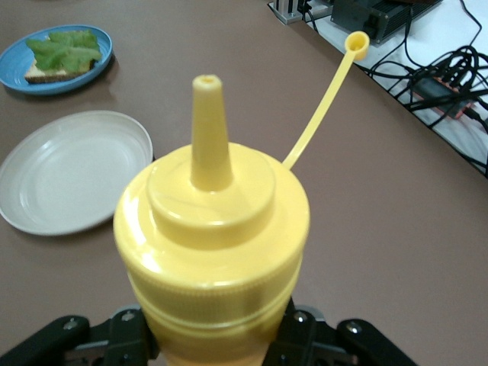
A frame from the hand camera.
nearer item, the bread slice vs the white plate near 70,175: The white plate
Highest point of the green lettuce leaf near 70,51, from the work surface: 53mm
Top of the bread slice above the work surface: 24mm
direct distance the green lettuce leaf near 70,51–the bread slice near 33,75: 77mm
